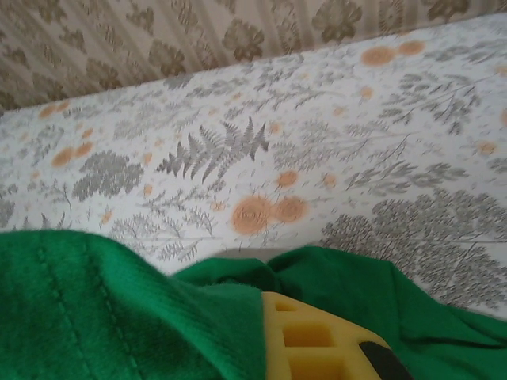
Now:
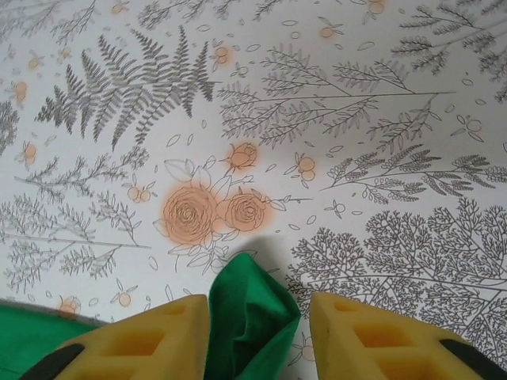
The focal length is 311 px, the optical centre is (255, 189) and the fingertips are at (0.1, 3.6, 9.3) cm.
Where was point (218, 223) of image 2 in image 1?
[270, 219]
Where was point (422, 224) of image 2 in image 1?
[411, 205]
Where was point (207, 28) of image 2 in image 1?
[265, 116]
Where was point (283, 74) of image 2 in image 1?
[312, 133]
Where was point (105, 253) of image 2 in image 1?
[190, 244]
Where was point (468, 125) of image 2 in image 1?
[432, 148]
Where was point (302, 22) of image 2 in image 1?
[322, 108]
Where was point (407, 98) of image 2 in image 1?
[391, 138]
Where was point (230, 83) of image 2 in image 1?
[279, 141]
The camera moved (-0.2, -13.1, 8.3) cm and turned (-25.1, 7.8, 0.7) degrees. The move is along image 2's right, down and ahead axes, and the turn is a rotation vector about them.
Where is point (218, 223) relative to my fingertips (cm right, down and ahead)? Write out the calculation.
Same point in image 1: (270, 219)
Lens distortion: small
Corrected for the turn = (270, 219) rotated by (25.1, -7.8, -0.7) degrees = (226, 78)
Disparity in y = 78 - 223 = -145 px
Pixels from centre = 78 - 189 = -111 px
Depth = (focal length * move down - pixels from centre * move ahead) / disparity = (311 * (-13.1) - (-111) * 8.3) / (-145) = (-4074.1 - (-921.3)) / (-145) = -3152.8 / (-145) = 21.7 cm
Right of the camera = (x - centre x) * depth / focal length = (218 - 255) * 21.7 / 311 = -2.6 cm
Down from the camera = (y - centre y) * depth / focal length = (223 - 189) * 21.7 / 311 = 2.4 cm
Offset = (right, down, depth) - fingertips = (-2.6, 2.4, 21.7) - (0.1, 3.6, 9.3) = (-2.7, -1.2, 12.4) cm
Between the fingers? no
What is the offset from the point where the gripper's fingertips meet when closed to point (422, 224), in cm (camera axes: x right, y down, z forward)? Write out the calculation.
Same point in image 1: (411, 205)
Lens distortion: small
Corrected for the turn = (411, 205) rotated by (25.1, -7.8, -0.7) degrees = (370, 64)
Disparity in y = 64 - 224 = -160 px
Pixels from centre = 64 - 189 = -125 px
Depth = (focal length * move down - pixels from centre * move ahead) / disparity = (311 * (-13.1) - (-125) * 8.3) / (-160) = (-4074.1 - (-1037.5)) / (-160) = -3036.6 / (-160) = 19.0 cm
Right of the camera ≈ 10.4 cm
Down from the camera ≈ 2.1 cm
Offset = (right, down, depth) - fingertips = (10.4, 2.1, 19.0) - (0.1, 3.6, 9.3) = (10.3, -1.5, 9.7) cm
Between the fingers? no
